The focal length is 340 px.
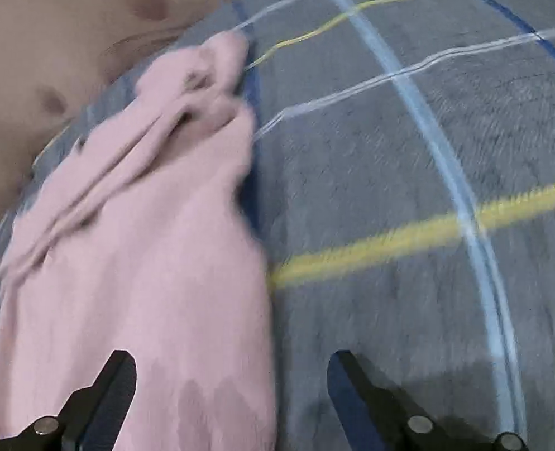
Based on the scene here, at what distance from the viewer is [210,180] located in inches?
8.04

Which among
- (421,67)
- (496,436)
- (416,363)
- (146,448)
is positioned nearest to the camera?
(496,436)

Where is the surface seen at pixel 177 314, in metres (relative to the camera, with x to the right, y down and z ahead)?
(-0.050, 0.045, 0.165)

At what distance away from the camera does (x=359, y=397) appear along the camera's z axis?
3.21 inches

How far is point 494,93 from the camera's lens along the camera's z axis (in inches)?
5.74

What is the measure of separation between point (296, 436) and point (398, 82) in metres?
0.19

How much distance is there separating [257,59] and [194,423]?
291 mm

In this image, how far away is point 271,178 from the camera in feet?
0.65

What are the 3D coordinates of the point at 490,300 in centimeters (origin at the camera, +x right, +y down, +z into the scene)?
(7.8, 2.4, 10.6)

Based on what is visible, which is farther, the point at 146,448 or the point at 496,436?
the point at 146,448

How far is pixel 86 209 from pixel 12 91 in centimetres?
41.4

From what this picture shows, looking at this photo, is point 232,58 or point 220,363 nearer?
point 220,363

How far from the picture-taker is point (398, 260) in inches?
5.21

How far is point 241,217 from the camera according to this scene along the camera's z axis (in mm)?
185

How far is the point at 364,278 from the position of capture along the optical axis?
0.446 ft

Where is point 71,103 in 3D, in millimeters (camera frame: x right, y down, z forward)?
(-364, -237, 523)

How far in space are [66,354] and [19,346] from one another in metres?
0.14

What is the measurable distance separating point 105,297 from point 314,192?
0.519ft

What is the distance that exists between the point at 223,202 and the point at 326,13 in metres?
0.22

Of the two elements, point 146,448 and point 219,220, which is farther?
point 219,220

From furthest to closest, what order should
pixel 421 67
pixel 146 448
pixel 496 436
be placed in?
pixel 421 67 > pixel 146 448 > pixel 496 436

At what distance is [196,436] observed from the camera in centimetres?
12.4

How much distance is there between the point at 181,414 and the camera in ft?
0.44
